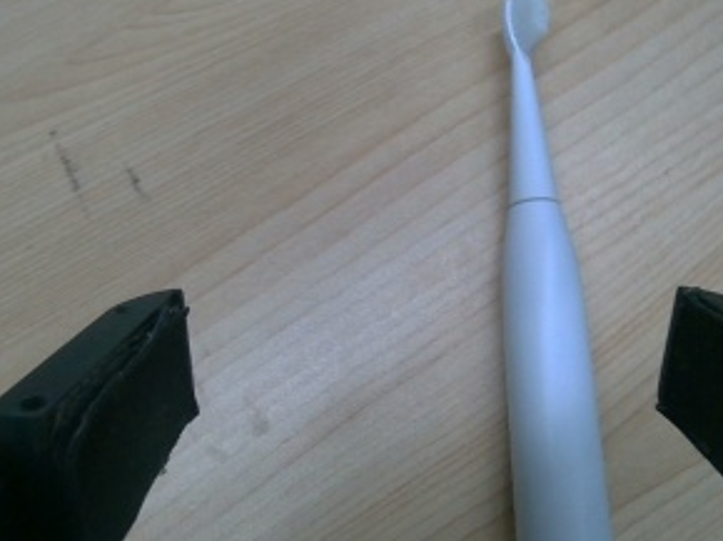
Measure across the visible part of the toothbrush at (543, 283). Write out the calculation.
Physical size ~ 2.2 cm
Opposite edges: (505, 287), (580, 280)
Apparent size = sqrt((580 - 505)**2 + (287 - 280)**2) = 75 px
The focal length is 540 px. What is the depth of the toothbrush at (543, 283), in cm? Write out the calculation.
Depth = focal length * physical size / apparent size = 540 * 2.2 / 75 = 15.8 cm
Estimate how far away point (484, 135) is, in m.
0.195
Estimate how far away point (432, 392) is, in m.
0.174
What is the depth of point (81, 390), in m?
0.065
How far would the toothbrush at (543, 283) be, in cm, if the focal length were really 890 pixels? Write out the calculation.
Depth = focal length * physical size / apparent size = 890 * 2.2 / 75 = 26.1 cm
